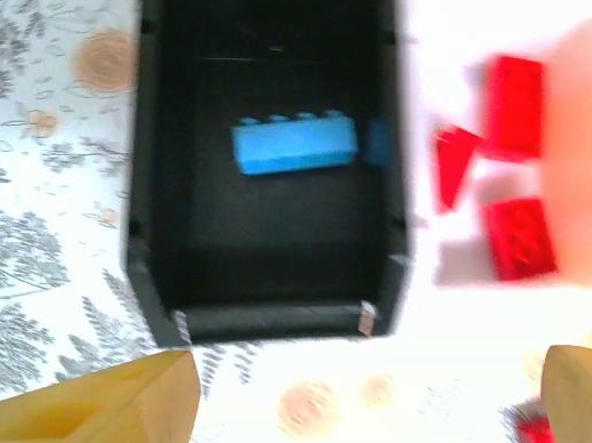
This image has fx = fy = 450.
- What is the depth gap between the gripper fingertips and the white container at (586,67), along the approach direction only?
- 18.0 cm
- What is the depth gap between the gripper fingertips and the black container at (266,319), along the approach direction only?
- 10.2 cm
- In which lateral direction, left or right, does the white container at (586,67) sit relative to the gripper?
- right
- how much left or right till im lined up with the black container at (266,319)
- left by 4.9 cm
